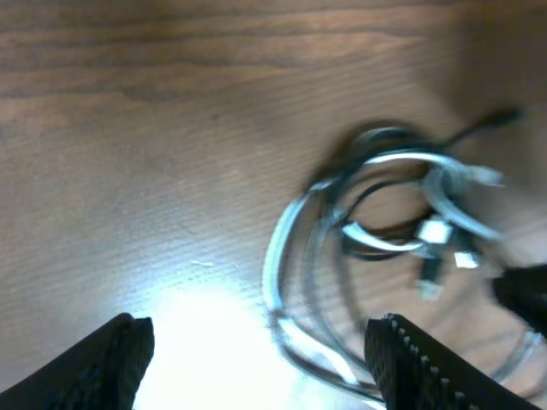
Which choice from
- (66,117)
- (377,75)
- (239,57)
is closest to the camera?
(66,117)

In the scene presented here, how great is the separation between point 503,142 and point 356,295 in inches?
6.55

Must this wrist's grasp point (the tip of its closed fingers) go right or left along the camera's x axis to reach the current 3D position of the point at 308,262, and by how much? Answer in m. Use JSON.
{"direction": "right", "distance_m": 0.027}

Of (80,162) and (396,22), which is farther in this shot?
(396,22)

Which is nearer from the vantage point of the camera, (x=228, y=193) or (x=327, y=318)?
(x=228, y=193)

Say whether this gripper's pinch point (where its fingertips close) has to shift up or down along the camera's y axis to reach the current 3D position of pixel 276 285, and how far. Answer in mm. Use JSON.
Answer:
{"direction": "down", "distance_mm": 20}

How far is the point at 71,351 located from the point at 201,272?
0.542 ft

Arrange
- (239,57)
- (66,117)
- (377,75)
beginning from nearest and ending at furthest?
(66,117)
(239,57)
(377,75)

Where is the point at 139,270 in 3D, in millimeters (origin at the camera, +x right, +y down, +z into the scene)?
(-82, 40, 224)

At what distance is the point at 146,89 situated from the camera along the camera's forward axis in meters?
0.216

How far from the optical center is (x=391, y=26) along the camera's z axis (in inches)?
10.12

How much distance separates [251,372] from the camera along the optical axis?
25.0 centimetres

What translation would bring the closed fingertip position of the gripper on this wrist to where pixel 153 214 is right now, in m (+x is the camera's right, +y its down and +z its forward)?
(-0.069, -0.028, 0.128)

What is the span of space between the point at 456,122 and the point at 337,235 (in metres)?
0.124

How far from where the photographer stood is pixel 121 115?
0.214 meters

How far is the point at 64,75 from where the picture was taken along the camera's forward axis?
0.668 feet

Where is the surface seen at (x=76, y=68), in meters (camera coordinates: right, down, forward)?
(-0.112, -0.077, 0.205)

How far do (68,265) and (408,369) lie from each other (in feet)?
0.653

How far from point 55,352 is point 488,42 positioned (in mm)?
365

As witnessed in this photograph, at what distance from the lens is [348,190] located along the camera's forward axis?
0.258 meters

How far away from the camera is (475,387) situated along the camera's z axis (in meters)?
0.062

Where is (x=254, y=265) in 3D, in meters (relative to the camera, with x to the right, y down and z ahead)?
(-0.013, 0.040, 0.244)

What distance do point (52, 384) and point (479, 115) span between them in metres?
0.310

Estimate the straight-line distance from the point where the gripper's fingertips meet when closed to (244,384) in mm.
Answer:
178

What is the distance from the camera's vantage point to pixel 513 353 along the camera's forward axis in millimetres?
312

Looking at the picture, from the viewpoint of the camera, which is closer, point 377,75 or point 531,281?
point 531,281

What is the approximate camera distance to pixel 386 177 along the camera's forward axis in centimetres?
26.6
